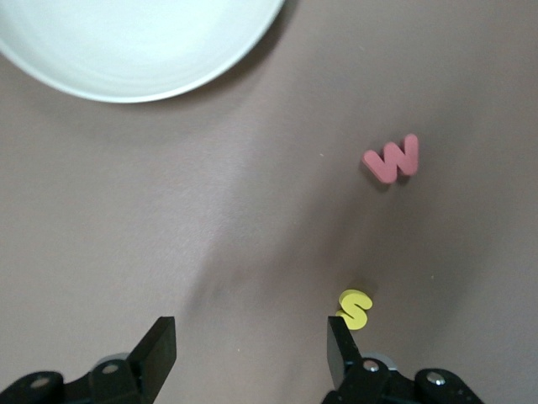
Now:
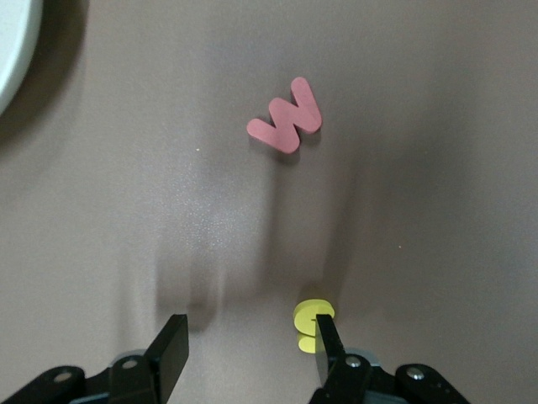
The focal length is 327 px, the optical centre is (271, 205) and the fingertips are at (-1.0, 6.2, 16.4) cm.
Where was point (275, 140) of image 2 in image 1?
[380, 171]
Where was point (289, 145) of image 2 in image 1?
[388, 177]
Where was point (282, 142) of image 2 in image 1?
[384, 174]
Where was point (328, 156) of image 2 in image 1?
[408, 195]
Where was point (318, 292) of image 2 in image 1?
[362, 286]
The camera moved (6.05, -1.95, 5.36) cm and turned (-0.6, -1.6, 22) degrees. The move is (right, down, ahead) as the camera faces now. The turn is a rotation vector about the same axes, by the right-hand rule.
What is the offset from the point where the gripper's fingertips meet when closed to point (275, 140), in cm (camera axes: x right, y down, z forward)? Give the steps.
In image 1: (380, 171)
Lens distortion: small
Without the rotation = (380, 171) rotated by (0.6, 1.6, -22) degrees = (369, 127)
Shift in x = 369 − 275 = 94 px
Pixels from centre = 369 − 271 = 98 px
Depth = (focal length × move right − pixels from centre × move ahead) ÷ shift = (327 × 6.05 − 98 × 5.36) ÷ 94 = (1978.35 − 525.28) ÷ 94 = 1453.07 ÷ 94 = 15.5 cm
Right of the camera = (x − centre x) × depth ÷ focal length = (275 − 271) × 15.5 ÷ 327 = 0.2 cm
Down from the camera = (y − centre y) × depth ÷ focal length = (140 − 205) × 15.5 ÷ 327 = -3.1 cm
Offset = (right, down, depth) − fingertips = (0.2, -3.1, 15.5) − (-1.0, 6.2, 16.4) = (1.2, -9.3, -0.9) cm
Is that point where the fingertips would close? no
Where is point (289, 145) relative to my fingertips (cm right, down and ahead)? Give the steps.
In image 1: (388, 177)
Lens distortion: small
Without the rotation = (388, 177) rotated by (0.6, 1.6, -22) degrees = (378, 129)
Shift in x = 378 − 289 = 89 px
Pixels from centre = 378 − 271 = 107 px
Depth = (focal length × move right − pixels from centre × move ahead) ÷ shift = (327 × 6.05 − 107 × 5.36) ÷ 89 = (1978.35 − 573.52) ÷ 89 = 1404.83 ÷ 89 = 15.8 cm
Right of the camera = (x − centre x) × depth ÷ focal length = (289 − 271) × 15.8 ÷ 327 = 0.9 cm
Down from the camera = (y − centre y) × depth ÷ focal length = (145 − 205) × 15.8 ÷ 327 = -2.9 cm
Offset = (right, down, depth) − fingertips = (0.9, -2.9, 15.8) − (-1.0, 6.2, 16.4) = (1.9, -9.1, -0.6) cm
Is that point where the fingertips would close? no
